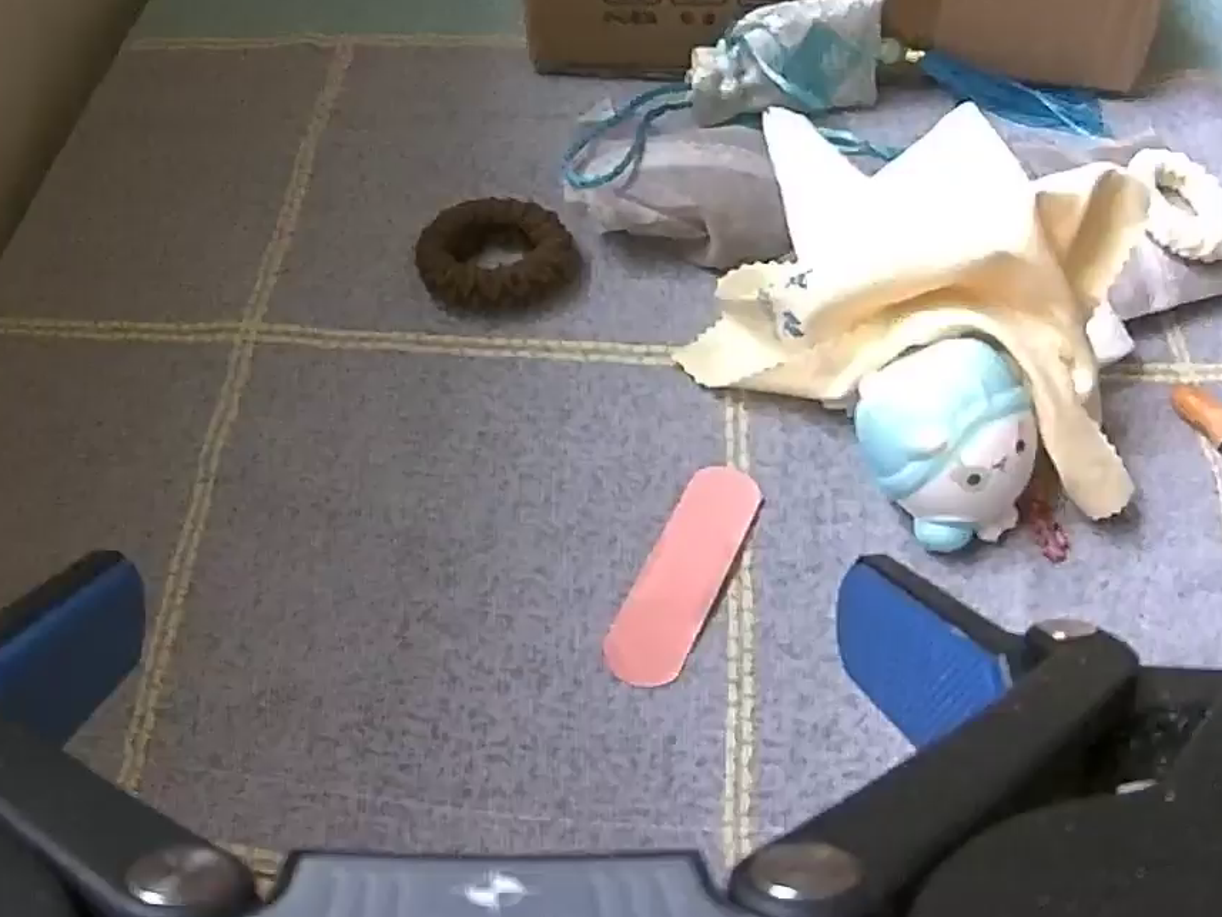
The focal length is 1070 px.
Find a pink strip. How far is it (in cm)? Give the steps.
Position in the image: (683, 596)
Edges: (646, 557), (722, 598)
Size in the image = √((722 - 646)² + (598 - 557)²) = 86 px
Physical size ≈ 2.2 cm
Distance = focal length · physical size / size in the image = 1070 · 2.2 / 86 = 27.4 cm
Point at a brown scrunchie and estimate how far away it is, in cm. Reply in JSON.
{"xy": [498, 265], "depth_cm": 31.7}
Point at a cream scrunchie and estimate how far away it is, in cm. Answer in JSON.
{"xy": [1197, 208], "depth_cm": 30.8}
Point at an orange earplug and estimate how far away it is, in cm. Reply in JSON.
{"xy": [1204, 415], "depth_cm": 27.0}
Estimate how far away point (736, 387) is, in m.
0.293
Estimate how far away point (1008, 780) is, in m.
0.068
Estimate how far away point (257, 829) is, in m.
0.225
